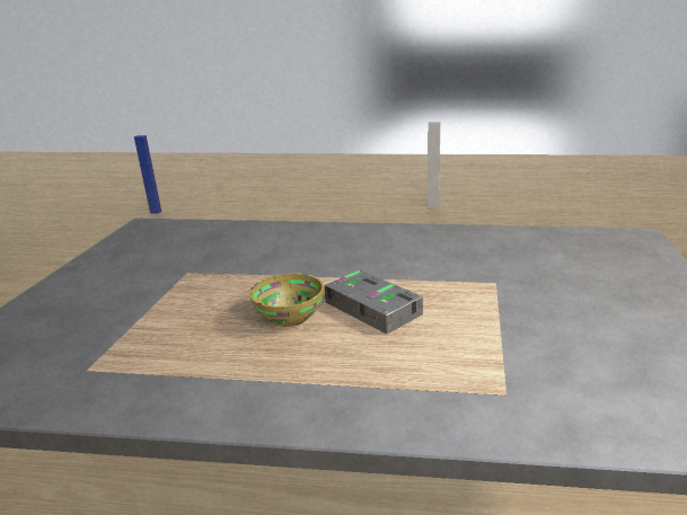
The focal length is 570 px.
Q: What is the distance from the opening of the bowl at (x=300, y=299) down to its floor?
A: 0.043 m.
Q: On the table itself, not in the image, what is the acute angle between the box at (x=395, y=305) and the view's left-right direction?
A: 50°.
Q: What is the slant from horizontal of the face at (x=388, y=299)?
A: 0°.
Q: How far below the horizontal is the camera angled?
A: 24°.
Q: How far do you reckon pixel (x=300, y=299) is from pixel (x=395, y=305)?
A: 0.158 m.
